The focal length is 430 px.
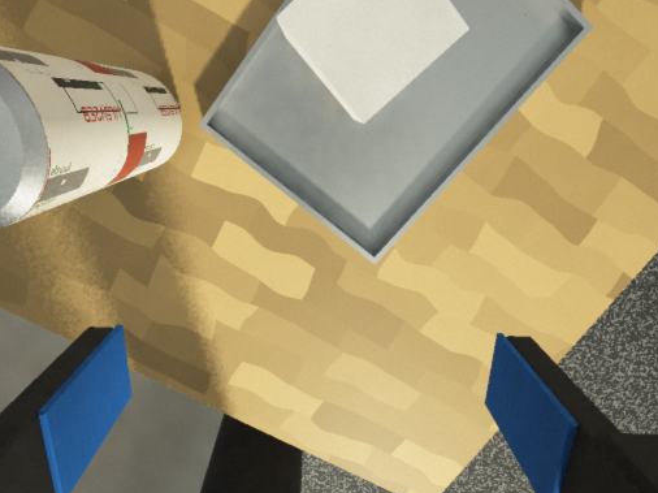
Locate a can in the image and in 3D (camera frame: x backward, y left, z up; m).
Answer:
(17, 130), at (-0.110, 0.083, 0.031)

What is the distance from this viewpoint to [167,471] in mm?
539

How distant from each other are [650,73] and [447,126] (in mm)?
110

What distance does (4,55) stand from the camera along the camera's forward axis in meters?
0.116

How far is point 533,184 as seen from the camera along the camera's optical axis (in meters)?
0.255

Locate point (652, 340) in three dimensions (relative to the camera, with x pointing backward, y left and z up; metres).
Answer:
(-1.227, -0.894, -0.259)

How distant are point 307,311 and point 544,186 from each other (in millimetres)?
161

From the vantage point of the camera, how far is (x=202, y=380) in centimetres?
29.3

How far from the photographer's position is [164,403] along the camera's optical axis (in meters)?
0.629

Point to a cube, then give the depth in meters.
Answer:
(371, 22), 0.173 meters

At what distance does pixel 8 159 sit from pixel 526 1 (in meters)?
0.239

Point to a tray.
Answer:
[424,119]

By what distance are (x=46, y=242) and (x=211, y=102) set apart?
13.7cm

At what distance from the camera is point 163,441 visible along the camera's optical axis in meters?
0.573

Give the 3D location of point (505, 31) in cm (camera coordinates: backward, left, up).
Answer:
(-22.6, -9.1, 11.1)

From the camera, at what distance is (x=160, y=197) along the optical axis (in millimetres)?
252

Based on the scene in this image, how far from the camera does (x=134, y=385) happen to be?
2.057ft
